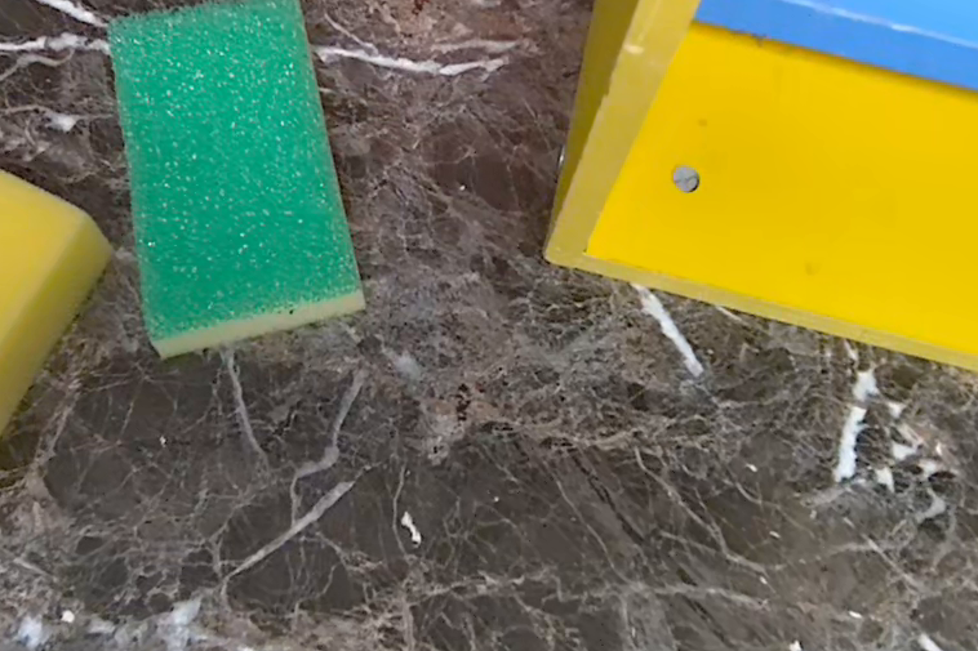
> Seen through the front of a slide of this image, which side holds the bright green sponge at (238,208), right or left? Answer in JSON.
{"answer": "left"}
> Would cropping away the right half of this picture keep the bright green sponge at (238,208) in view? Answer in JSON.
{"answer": "yes"}
